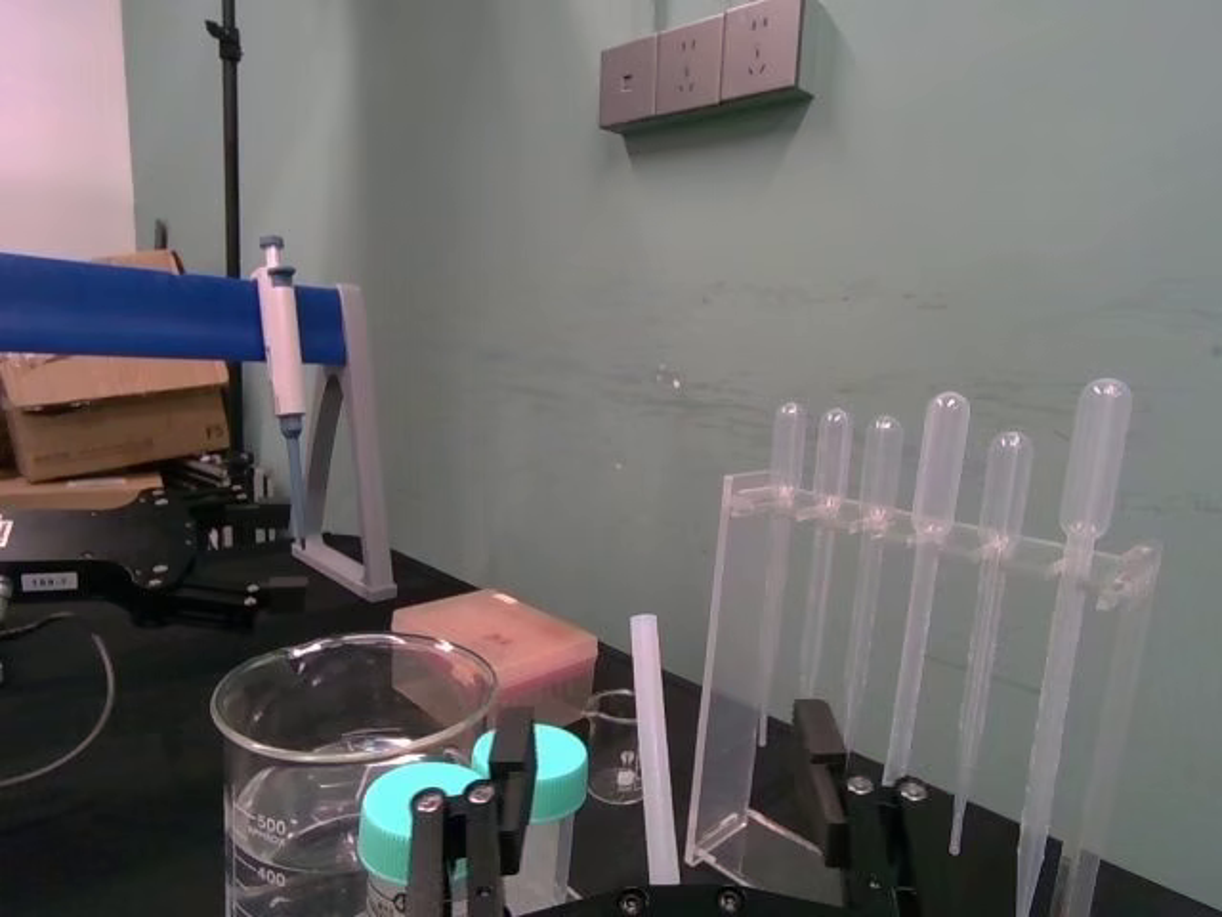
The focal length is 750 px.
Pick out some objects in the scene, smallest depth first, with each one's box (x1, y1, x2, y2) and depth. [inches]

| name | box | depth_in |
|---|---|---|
| white pipette | [1016, 378, 1132, 917] | 9.2 |
| white pipette | [949, 432, 1033, 856] | 9.7 |
| white pipette | [882, 392, 970, 785] | 10.2 |
| glass beaker | [212, 632, 496, 917] | 11.2 |
| white pipette | [842, 416, 903, 753] | 11.3 |
| white pipette | [800, 409, 852, 697] | 11.9 |
| white pipette | [756, 403, 808, 747] | 12.4 |
| clear acrylic rack | [685, 405, 1161, 917] | 13.0 |
| small glass beaker | [584, 690, 642, 804] | 15.7 |
| blue pipette stand | [0, 254, 397, 602] | 19.7 |
| white pipette | [254, 235, 306, 541] | 23.1 |
| grey wall socket | [600, 34, 657, 130] | 33.0 |
| black metal pole | [206, 0, 244, 451] | 38.4 |
| cardboard box | [0, 250, 229, 483] | 61.3 |
| cardboard box | [0, 472, 162, 514] | 61.6 |

